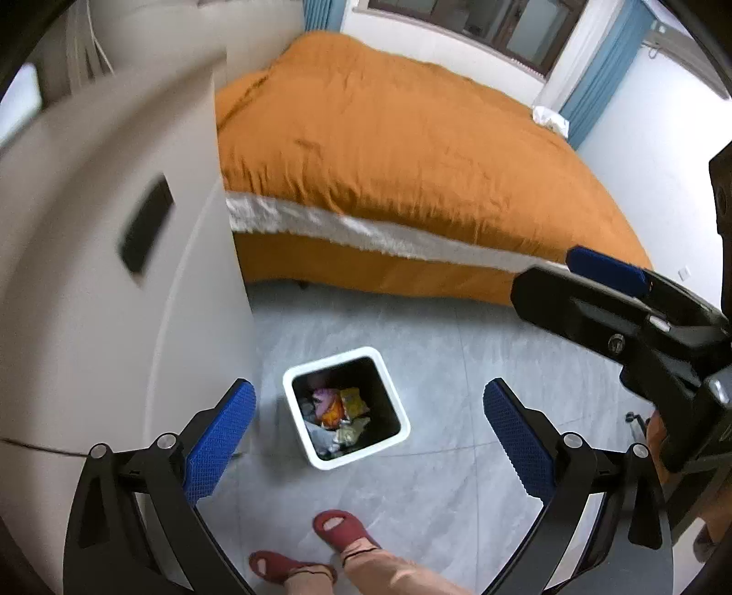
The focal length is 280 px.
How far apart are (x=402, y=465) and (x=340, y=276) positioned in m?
0.586

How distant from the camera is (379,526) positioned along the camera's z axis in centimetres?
63.4

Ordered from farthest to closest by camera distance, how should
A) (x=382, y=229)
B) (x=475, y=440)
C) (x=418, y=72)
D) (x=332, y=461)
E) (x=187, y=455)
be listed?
(x=418, y=72), (x=475, y=440), (x=382, y=229), (x=332, y=461), (x=187, y=455)

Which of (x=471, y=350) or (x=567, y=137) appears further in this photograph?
(x=567, y=137)

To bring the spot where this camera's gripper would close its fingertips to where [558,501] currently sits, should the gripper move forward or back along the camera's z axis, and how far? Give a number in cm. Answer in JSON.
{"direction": "back", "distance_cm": 8.8}

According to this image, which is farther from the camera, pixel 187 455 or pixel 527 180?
pixel 527 180

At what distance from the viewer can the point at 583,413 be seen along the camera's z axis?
0.953m

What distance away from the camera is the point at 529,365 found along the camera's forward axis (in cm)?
100.6

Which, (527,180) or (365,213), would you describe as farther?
(527,180)

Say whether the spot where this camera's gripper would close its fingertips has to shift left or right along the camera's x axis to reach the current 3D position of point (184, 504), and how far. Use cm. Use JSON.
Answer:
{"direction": "left", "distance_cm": 4.1}

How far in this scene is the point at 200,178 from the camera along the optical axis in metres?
0.235

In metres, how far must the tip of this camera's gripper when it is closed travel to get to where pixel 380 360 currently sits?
0.451

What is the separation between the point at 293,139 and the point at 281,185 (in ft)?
0.397

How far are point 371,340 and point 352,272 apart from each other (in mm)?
263

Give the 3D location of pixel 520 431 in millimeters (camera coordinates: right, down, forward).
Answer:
(52, 42, 78)

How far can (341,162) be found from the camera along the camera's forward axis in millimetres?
509

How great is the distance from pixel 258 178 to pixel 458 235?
0.454m

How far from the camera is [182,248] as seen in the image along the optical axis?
0.229 metres

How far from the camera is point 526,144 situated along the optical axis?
2.964 feet

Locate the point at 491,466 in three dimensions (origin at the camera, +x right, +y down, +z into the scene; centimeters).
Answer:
(42.8, 54.2, 78.0)

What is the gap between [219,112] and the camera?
457 mm

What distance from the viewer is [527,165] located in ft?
2.522

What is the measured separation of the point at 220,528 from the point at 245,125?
106.1 cm

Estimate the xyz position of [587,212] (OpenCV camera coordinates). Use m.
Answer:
(0.836, -0.356, 0.772)

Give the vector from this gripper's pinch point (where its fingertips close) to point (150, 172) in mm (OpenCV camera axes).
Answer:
(-156, -132, 11)

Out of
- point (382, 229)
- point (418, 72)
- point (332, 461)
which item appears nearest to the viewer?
point (332, 461)

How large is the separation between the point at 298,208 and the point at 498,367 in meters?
0.885
